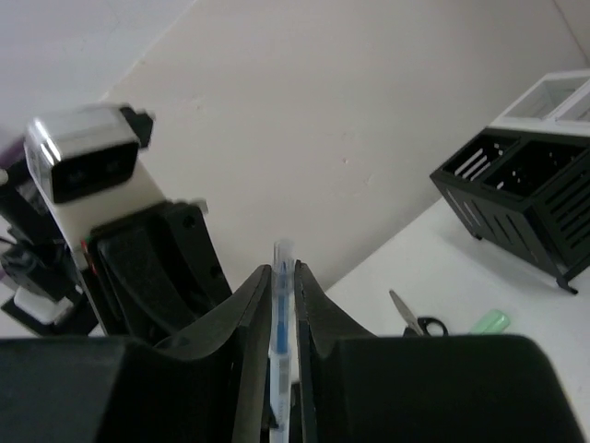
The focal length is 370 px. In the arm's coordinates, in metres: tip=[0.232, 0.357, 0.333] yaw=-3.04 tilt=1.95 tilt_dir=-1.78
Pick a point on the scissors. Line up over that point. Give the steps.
Scissors: pixel (415, 323)
Spot straight below the gripper: below the image
Offset right in the image ≈ -0.022 m
Offset up in the image ≈ 0.287 m
Image right, in the arm's axes = (cos(yaw), sin(yaw)) = (cos(-3.04), sin(-3.04)) = (-0.995, -0.101)
Image up, in the arm's axes = (-sin(yaw), cos(yaw)) = (0.101, -0.995)
Move = offset right * image right + offset up * image up = -0.022 * (-0.995, -0.101) + 0.287 * (0.101, -0.995) = (0.051, -0.283) m
New position = tip + move = (0.232, 0.357) + (0.051, -0.283) = (0.283, 0.074) m
Length of the move = sqrt(0.051^2 + (-0.283)^2) = 0.288 m
Already lined up (within 0.02 m)? 0.288 >= 0.02, so no
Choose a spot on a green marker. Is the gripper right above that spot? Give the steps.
Green marker: pixel (490, 321)
Spot straight below the gripper: below the image
Offset right in the image ≈ 0.061 m
Offset up in the image ≈ 0.214 m
Image right, in the arm's axes = (cos(yaw), sin(yaw)) = (cos(-3.04), sin(-3.04)) = (-0.995, -0.101)
Image up, in the arm's axes = (-sin(yaw), cos(yaw)) = (0.101, -0.995)
Move = offset right * image right + offset up * image up = 0.061 * (-0.995, -0.101) + 0.214 * (0.101, -0.995) = (-0.039, -0.219) m
New position = tip + move = (0.232, 0.357) + (-0.039, -0.219) = (0.193, 0.138) m
Length of the move = sqrt((-0.039)^2 + (-0.219)^2) = 0.222 m
Lined up (within 0.02 m)? 0.222 >= 0.02, so no
